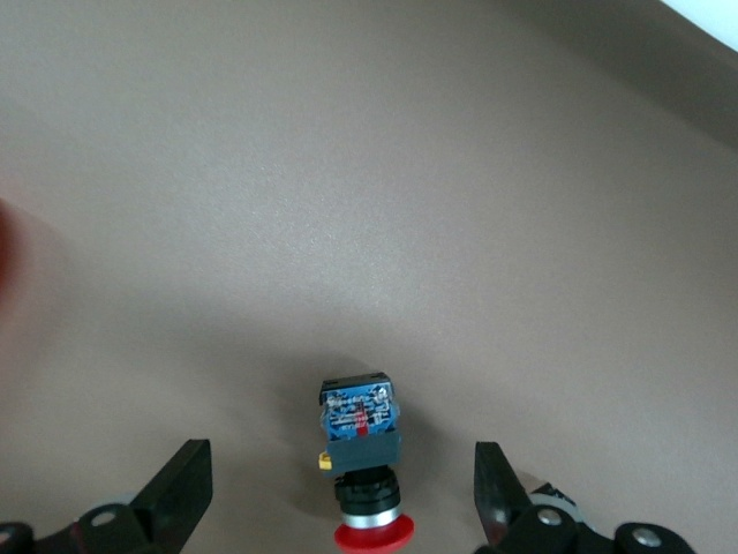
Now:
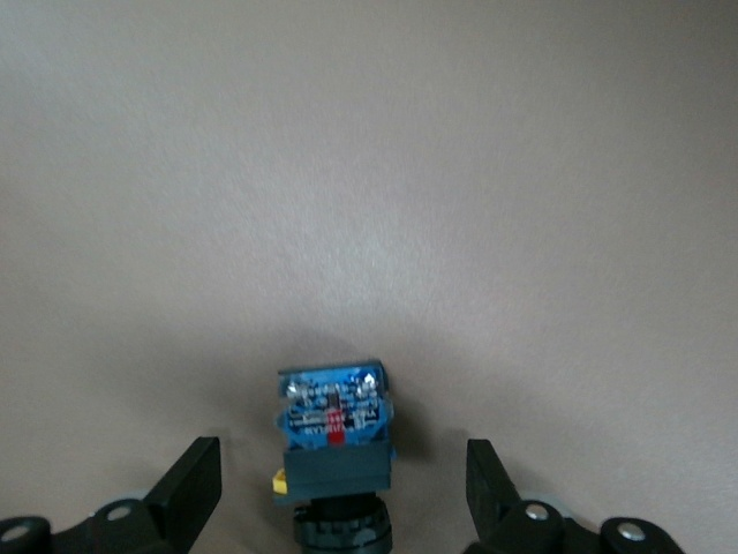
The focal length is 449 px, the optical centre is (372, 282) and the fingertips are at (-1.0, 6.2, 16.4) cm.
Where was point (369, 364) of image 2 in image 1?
[382, 381]
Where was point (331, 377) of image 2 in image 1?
[357, 391]
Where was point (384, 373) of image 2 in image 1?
[391, 385]
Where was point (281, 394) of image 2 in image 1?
[323, 402]
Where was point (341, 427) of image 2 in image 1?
[365, 424]
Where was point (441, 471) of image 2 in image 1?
[430, 447]
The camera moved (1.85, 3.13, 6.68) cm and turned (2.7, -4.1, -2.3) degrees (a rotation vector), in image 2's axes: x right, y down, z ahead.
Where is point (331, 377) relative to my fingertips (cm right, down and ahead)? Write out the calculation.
In image 1: (357, 391)
Lens distortion: small
With the camera's turn undone = (357, 391) rotated by (-2.7, 4.1, 2.3) degrees = (384, 414)
Shift in x = 384 - 331 = 53 px
Pixels from centre = 384 - 372 = 12 px
Depth = (focal length * move right - pixels from centre * move ahead) / shift = (449 * 1.85 - 12 * 6.68) / 53 = (830.65 - 80.16) / 53 = 750.49 / 53 = 14.2 cm
Right of the camera = (x - centre x) * depth / focal length = (331 - 372) * 14.2 / 449 = -1.3 cm
Down from the camera = (y - centre y) * depth / focal length = (377 - 282) * 14.2 / 449 = 3.0 cm
Offset = (right, down, depth) - fingertips = (-1.3, 3.0, 14.2) - (-1.0, 6.2, 16.4) = (-0.3, -3.2, -2.2) cm
Between the fingers? no
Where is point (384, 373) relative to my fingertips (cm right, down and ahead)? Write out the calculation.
In image 1: (391, 385)
Lens distortion: small
With the camera's turn undone = (391, 385) rotated by (-2.7, 4.1, 2.3) degrees = (419, 409)
Shift in y = 409 - 373 = 36 px
Pixels from centre = 409 - 282 = 127 px
Depth = (focal length * move down - pixels from centre * move ahead) / shift = (449 * 3.13 - 127 * 6.68) / 36 = (1405.37 - 848.36) / 36 = 557.01 / 36 = 15.5 cm
Right of the camera = (x - centre x) * depth / focal length = (384 - 372) * 15.5 / 449 = 0.4 cm
Down from the camera = (y - centre y) * depth / focal length = (373 - 282) * 15.5 / 449 = 3.1 cm
Offset = (right, down, depth) - fingertips = (0.4, 3.1, 15.5) - (-1.0, 6.2, 16.4) = (1.4, -3.1, -0.9) cm
Between the fingers? no
